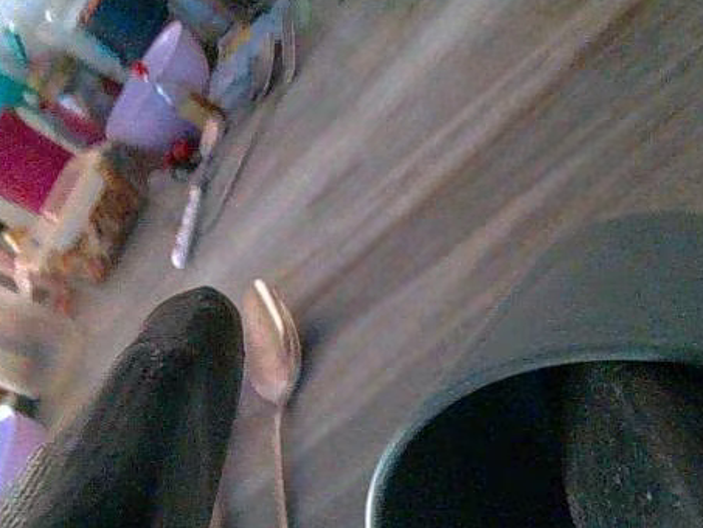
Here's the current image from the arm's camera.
Pixel (446, 250) is at a depth of 10.6 in.
In this image, the depth of pixel (387, 19) is roughly 16.7 in.
Pixel (385, 505) lies at roughly 3.8 in from the camera.
For pixel (616, 174) versus pixel (373, 159), closer to the camera is pixel (616, 174).
From where the picture was taken, pixel (188, 222) is about 19.9 in away.
